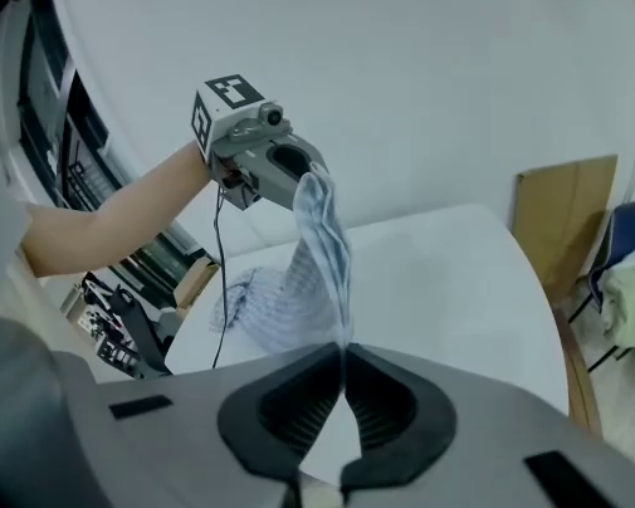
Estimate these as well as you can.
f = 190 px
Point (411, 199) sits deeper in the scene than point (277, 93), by 137 millimetres.
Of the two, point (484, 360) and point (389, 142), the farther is point (389, 142).
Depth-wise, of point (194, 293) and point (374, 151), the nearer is point (374, 151).
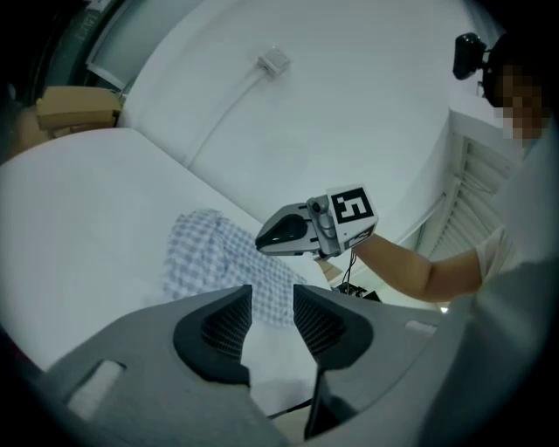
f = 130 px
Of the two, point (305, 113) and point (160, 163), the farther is point (305, 113).
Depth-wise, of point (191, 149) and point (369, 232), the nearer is point (369, 232).
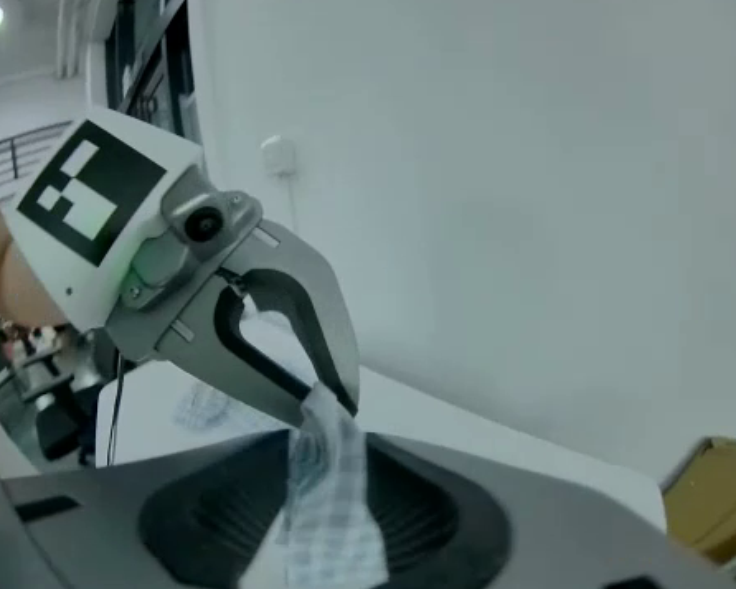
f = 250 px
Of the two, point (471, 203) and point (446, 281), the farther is point (446, 281).
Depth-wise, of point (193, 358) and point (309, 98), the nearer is point (193, 358).
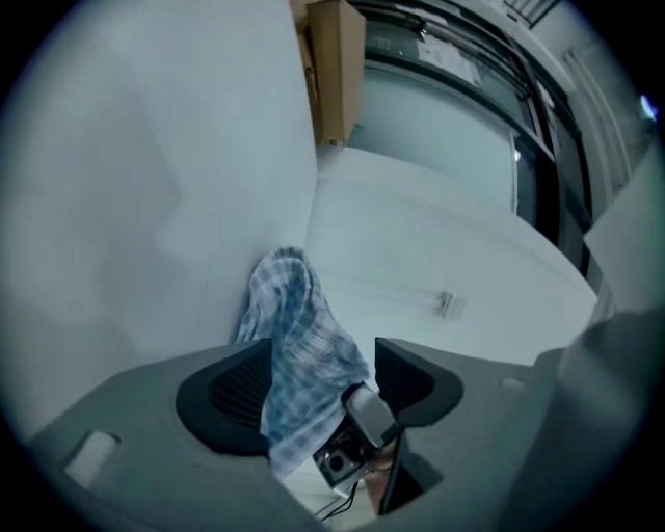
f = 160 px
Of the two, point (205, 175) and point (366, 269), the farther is point (366, 269).
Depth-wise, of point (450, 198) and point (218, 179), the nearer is point (218, 179).
